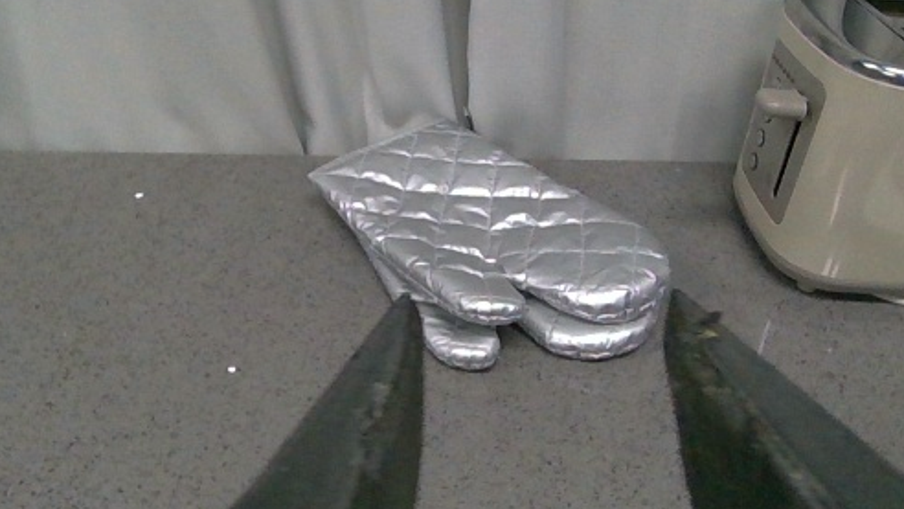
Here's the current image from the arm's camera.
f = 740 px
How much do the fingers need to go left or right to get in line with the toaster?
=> Best guess: 263 mm right.
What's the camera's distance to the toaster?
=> Close to 460 mm.
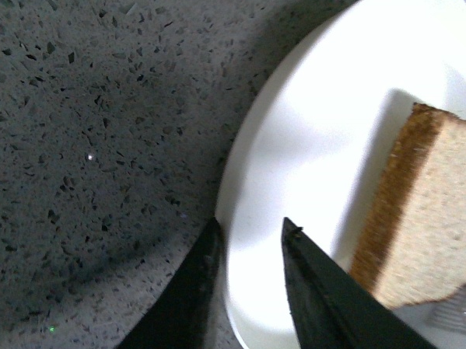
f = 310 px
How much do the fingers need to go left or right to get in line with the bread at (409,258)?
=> Best guess: 77 mm right.
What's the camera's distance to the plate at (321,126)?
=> Close to 125 mm.
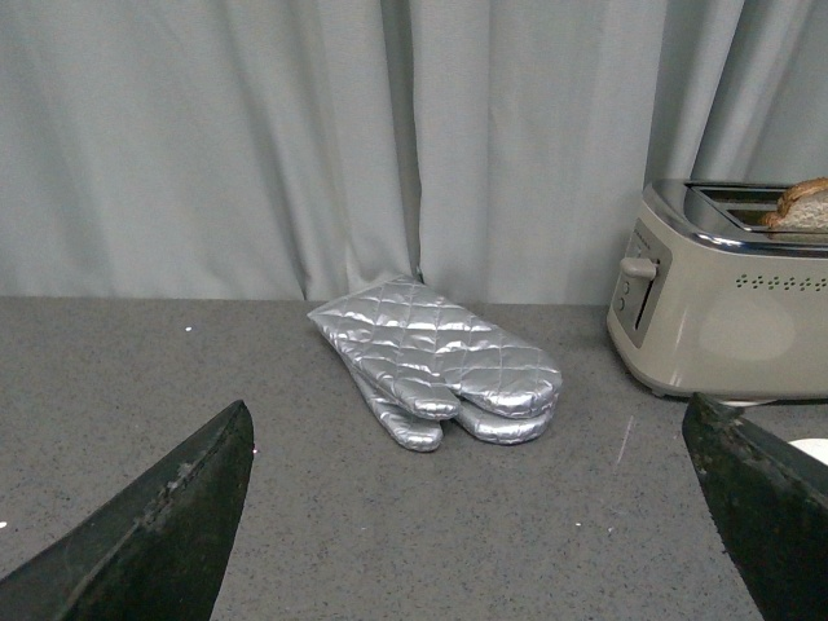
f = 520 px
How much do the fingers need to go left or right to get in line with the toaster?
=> Best guess: 263 mm right.
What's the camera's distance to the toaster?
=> Close to 460 mm.
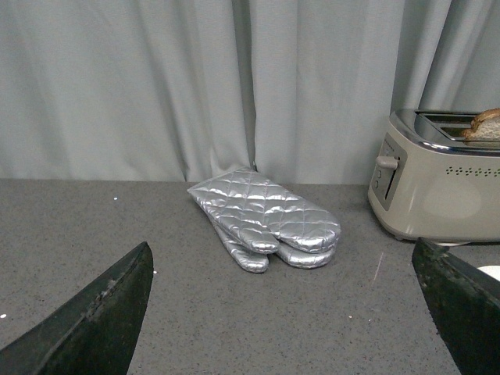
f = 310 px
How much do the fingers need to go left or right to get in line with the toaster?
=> Best guess: 263 mm right.
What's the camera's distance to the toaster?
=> Close to 456 mm.
